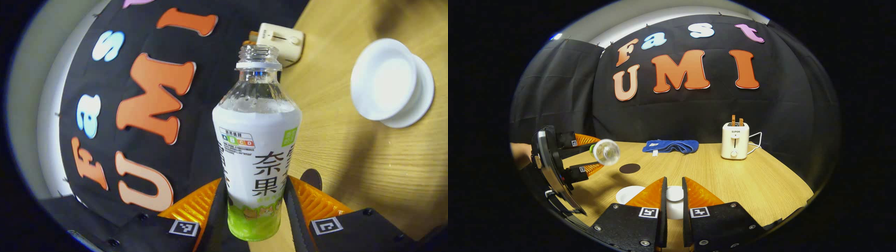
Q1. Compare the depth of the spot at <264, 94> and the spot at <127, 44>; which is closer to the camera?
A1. The spot at <264, 94>.

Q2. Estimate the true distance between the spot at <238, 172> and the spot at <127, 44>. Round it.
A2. 85cm.

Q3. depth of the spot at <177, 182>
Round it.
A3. 59cm.

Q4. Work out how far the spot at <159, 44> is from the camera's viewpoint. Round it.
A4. 59cm.

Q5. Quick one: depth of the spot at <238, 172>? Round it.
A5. 10cm.

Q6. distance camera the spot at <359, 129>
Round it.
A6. 18cm.

